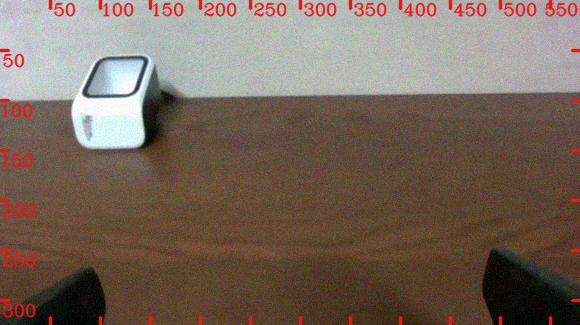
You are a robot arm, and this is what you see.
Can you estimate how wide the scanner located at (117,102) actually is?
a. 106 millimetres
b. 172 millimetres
a
